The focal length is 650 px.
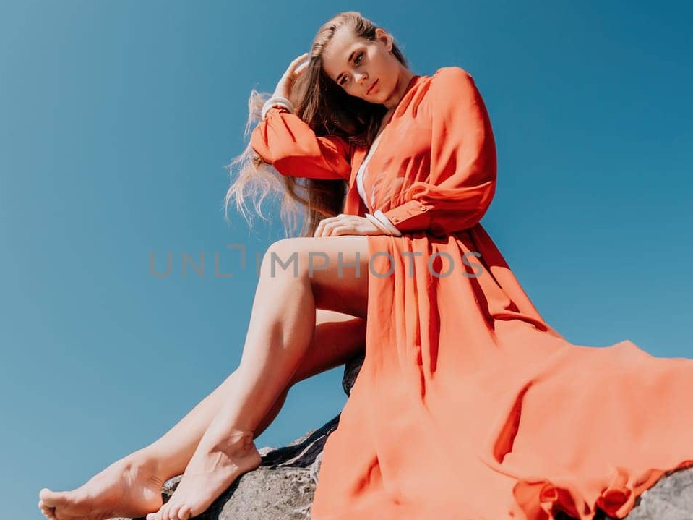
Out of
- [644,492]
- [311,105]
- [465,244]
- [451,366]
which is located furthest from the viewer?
[311,105]

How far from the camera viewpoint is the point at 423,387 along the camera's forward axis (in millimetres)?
2118

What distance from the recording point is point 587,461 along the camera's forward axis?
1.69 m

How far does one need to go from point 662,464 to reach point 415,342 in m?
0.87

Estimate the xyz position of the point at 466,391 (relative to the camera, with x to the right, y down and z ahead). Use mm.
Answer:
(373, 411, 2042)

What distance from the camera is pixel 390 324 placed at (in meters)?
2.35

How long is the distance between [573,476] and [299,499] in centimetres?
97

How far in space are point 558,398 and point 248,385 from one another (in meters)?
1.03

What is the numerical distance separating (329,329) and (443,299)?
23.0 inches

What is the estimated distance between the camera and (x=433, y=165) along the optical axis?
2.74m

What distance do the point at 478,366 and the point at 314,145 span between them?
148 cm

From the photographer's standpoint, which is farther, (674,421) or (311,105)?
(311,105)

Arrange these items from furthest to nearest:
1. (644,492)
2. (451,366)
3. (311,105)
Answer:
(311,105) → (451,366) → (644,492)

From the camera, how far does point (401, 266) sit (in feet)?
8.14

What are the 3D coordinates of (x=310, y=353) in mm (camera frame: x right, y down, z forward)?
(-152, 388, 2694)

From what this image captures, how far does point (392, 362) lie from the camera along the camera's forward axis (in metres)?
2.26

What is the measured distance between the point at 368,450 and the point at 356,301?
0.71 meters

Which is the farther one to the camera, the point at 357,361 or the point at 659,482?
the point at 357,361

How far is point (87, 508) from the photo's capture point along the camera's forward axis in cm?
206

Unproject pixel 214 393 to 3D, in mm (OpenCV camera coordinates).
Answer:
(-523, 527, 2528)

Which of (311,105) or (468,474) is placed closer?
(468,474)

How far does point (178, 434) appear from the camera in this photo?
240 centimetres

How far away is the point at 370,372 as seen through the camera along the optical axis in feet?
7.33
